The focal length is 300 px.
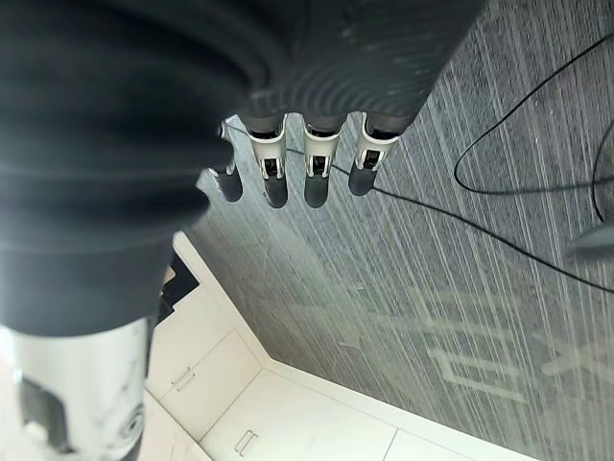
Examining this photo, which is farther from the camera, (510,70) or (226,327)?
(226,327)

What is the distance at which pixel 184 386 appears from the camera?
197.7 centimetres

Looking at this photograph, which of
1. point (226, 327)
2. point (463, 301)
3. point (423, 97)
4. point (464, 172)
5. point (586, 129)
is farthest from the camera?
point (226, 327)

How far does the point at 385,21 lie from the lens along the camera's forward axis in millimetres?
63

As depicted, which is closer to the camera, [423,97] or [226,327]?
[423,97]

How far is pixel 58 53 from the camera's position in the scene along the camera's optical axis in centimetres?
4.1

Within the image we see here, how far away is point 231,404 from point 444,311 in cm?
167.6

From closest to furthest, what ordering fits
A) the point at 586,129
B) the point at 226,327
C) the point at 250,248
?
the point at 586,129, the point at 250,248, the point at 226,327

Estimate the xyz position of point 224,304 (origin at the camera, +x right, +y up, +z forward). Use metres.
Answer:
(-0.468, -0.398, 2.118)

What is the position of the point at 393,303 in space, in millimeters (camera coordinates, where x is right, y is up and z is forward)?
(381, -209, 1136)

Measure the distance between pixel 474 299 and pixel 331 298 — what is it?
57.8cm

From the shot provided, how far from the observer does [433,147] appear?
2.505 feet

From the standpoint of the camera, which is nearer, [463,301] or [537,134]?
[537,134]

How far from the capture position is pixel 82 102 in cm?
4.3

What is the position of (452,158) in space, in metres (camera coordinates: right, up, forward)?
(0.396, 0.220, 0.750)

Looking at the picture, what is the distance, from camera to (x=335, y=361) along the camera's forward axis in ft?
5.510

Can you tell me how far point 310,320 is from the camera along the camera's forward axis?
1.590m

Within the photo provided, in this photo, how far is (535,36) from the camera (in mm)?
538

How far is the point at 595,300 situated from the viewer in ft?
2.379

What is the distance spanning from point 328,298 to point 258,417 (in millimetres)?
1043

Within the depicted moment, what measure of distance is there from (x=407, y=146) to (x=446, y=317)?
58.8 cm

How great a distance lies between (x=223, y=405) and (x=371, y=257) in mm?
1682

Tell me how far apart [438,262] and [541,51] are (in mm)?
549
